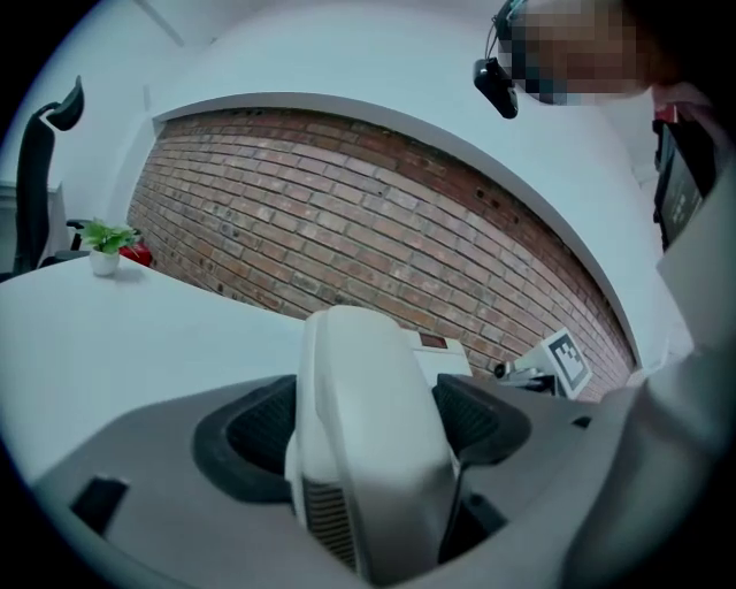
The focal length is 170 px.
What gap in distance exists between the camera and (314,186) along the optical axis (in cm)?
55.2

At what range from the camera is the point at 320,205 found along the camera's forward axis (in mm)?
558

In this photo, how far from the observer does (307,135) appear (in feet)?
1.741

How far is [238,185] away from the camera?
55.8 cm

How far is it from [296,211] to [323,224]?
120mm

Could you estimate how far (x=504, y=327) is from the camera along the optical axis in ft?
1.911

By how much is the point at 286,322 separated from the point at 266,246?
383 millimetres

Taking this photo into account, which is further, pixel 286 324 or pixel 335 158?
pixel 335 158

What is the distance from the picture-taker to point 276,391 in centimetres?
6.1

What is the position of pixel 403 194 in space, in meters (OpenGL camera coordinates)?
(0.121, 0.337, -0.547)

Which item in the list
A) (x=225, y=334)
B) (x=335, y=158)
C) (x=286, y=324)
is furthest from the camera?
(x=335, y=158)

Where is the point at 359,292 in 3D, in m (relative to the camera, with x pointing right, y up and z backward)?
(-0.029, 0.000, -0.581)

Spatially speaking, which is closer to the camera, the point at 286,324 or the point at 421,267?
the point at 286,324

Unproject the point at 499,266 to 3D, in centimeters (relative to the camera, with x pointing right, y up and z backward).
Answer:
(49.6, 10.0, -56.1)

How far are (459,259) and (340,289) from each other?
42.5 cm

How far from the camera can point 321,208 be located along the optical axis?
22.02 inches

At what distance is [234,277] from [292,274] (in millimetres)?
268

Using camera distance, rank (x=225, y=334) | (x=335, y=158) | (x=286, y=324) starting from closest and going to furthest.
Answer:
1. (x=225, y=334)
2. (x=286, y=324)
3. (x=335, y=158)

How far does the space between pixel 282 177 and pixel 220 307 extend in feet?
1.792

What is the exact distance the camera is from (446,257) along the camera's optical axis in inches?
22.15

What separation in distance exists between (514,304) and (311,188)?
89.6 centimetres

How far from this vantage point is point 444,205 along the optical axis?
1.791ft
